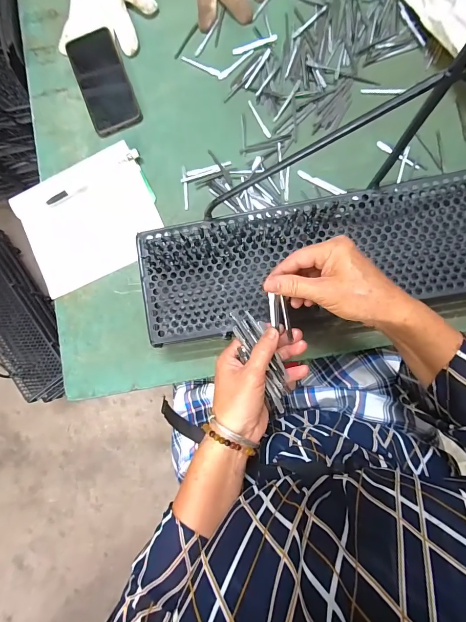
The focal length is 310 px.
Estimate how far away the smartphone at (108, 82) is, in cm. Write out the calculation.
Opposite edges: (85, 34), (121, 129)
Real size across the view ≈ 15.8 cm
Size in the image = sqrt((121 - 85)^2 + (129 - 34)^2) = 102 px
Depth = focal length * real size / size in the image = 310 * 15.8 / 102 = 48.0 cm
